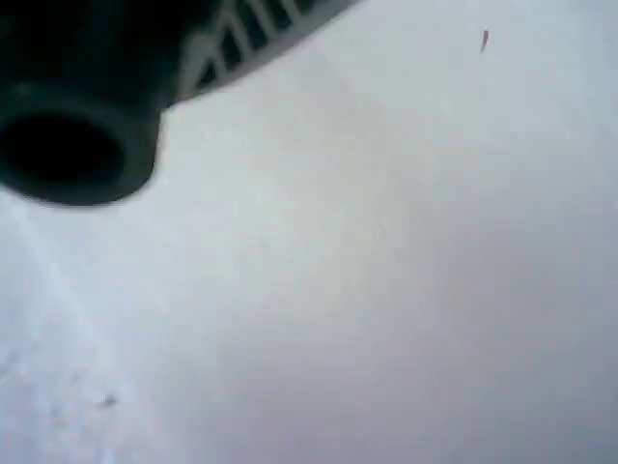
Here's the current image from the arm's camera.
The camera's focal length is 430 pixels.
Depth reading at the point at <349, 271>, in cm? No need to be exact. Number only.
22
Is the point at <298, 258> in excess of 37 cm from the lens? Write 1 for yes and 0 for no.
0
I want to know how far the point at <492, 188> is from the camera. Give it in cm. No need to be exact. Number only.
20
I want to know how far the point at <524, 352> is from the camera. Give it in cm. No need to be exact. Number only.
23
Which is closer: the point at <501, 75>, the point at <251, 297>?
point at <501, 75>
